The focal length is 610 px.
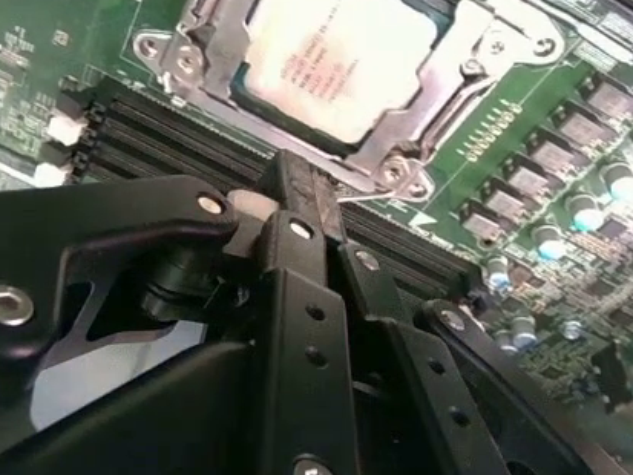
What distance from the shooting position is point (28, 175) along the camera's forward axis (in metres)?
0.20

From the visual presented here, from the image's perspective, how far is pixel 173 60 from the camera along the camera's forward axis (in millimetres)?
172

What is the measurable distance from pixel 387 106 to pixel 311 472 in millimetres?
125

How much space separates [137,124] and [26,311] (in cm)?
12.9

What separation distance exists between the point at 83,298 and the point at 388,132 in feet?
0.36

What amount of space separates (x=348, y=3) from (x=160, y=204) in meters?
0.08

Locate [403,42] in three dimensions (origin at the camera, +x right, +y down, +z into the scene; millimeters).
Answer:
(23, -51, 160)

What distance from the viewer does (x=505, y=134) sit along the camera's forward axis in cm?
18.4

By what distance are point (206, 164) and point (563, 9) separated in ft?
0.36

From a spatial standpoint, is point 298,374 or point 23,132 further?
point 23,132

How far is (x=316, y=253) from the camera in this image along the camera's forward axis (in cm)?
11.9

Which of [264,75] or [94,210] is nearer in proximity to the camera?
[94,210]

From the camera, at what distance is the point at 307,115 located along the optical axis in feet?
0.58

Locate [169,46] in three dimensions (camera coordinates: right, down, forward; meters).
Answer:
(-0.042, -0.055, 0.170)

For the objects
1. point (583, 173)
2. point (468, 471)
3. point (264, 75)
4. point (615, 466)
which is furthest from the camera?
point (583, 173)

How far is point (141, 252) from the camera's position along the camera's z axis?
0.325 ft

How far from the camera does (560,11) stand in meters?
0.16

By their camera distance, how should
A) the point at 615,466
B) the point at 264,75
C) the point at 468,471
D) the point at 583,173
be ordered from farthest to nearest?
1. the point at 583,173
2. the point at 264,75
3. the point at 615,466
4. the point at 468,471

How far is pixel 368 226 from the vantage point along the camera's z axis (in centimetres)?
20.8

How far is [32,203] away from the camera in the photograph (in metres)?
0.09

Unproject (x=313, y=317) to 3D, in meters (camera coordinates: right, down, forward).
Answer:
(-0.001, 0.013, 0.097)

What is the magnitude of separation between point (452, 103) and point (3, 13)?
5.31 inches

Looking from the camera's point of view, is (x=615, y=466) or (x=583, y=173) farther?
(x=583, y=173)
